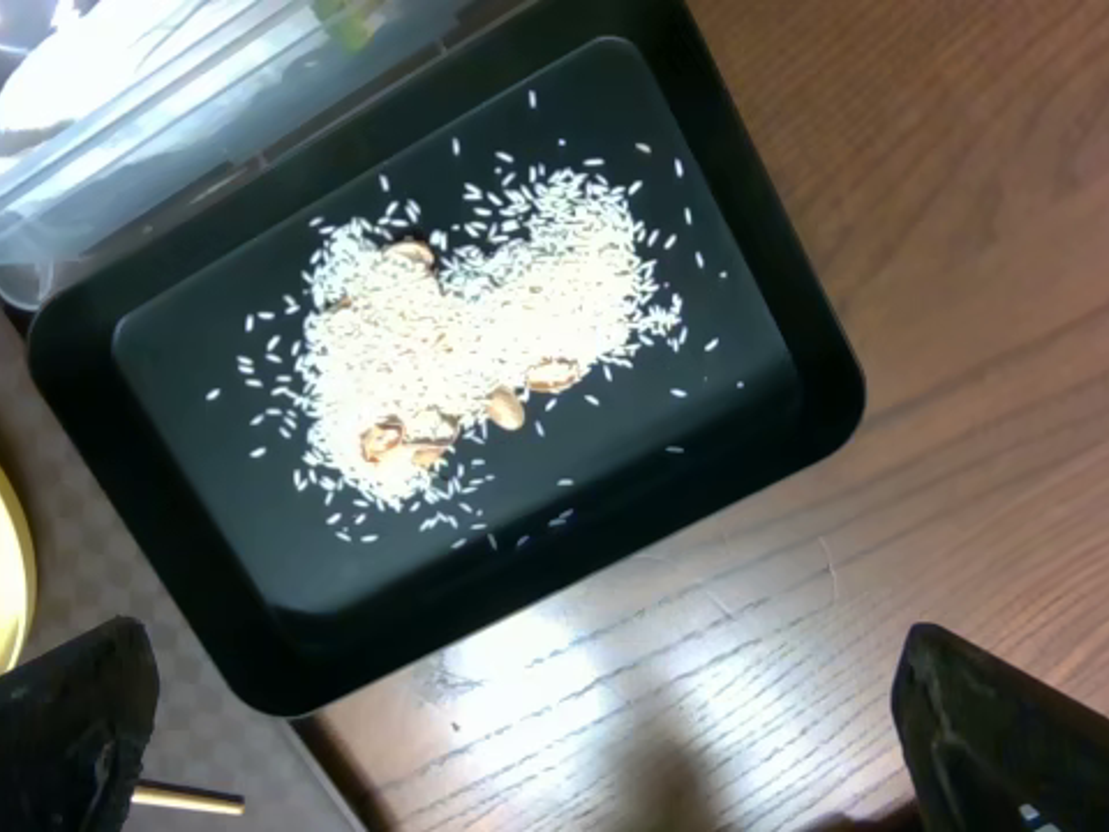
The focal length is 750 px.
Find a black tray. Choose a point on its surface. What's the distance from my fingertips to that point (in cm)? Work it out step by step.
Where the fingertips would meet: pixel (513, 688), depth: about 9.5 cm
Black tray: pixel (315, 611), depth: about 33.3 cm
Forward = object depth - fingertip depth = 33.3 - 9.5 = 23.8 cm
Right of the fingertips: about -8.9 cm
Down from the fingertips: about 5.3 cm
Total distance = sqrt(forward^2 + right^2 + down^2) = sqrt(23.8^2 + (-8.9)^2 + 5.3^2) = 26.0 cm
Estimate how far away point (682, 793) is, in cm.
34.3
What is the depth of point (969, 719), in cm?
8.0
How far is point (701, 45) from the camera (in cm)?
25.0
